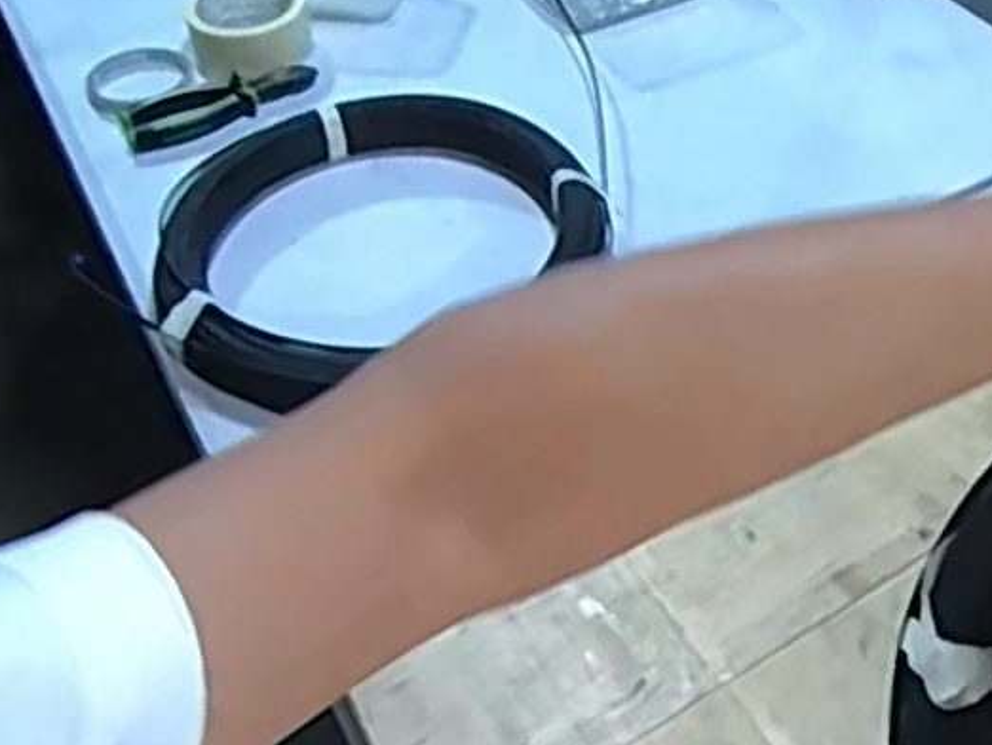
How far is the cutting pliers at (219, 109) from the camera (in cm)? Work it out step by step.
Opposite edges: (126, 139), (316, 69)
Actual size parallel to the image plane ≈ 16.7 cm
Size in pixels = √((316 − 126)² + (139 − 69)²) = 202 px
Focal length ≈ 1220 px
Depth = focal length × actual size / size in pixels = 1220 × 16.7 / 202 = 100.9 cm
